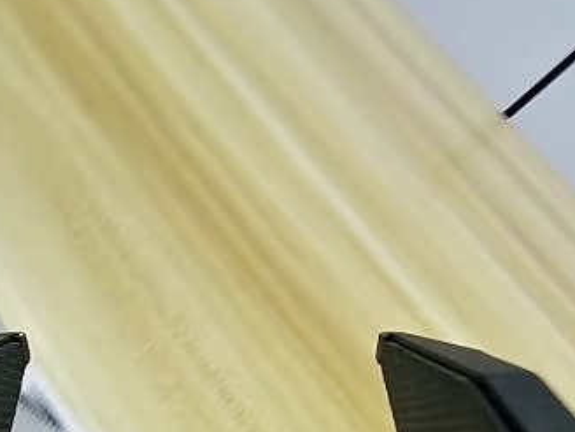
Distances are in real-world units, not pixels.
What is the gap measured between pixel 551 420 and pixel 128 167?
183mm

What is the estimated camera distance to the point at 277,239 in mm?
248

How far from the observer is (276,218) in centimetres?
25.9

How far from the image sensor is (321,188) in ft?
1.013

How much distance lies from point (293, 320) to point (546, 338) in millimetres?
235

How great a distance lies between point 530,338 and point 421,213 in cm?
10.5

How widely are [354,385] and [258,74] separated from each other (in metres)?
0.216

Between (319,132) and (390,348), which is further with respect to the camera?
(319,132)

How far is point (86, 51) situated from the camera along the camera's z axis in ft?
0.819

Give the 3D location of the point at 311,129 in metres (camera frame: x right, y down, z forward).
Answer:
(0.014, -0.053, 0.353)

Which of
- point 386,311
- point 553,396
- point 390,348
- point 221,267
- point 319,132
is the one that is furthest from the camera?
point 319,132

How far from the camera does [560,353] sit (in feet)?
1.216

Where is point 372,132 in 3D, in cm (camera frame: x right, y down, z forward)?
(6.0, -5.9, 42.0)

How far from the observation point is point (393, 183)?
15.00 inches

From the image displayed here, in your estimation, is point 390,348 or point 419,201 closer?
point 390,348

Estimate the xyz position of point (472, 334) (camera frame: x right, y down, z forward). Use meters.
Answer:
(0.103, 0.067, 0.307)

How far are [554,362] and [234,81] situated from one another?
26.5 centimetres

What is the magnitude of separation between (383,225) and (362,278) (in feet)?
0.210

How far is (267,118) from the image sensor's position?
1.059 feet

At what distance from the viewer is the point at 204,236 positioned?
0.217m

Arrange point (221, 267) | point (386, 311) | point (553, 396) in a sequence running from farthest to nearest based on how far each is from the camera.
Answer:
point (386, 311) → point (221, 267) → point (553, 396)

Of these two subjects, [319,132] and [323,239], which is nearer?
[323,239]

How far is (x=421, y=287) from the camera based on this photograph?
1.009 ft
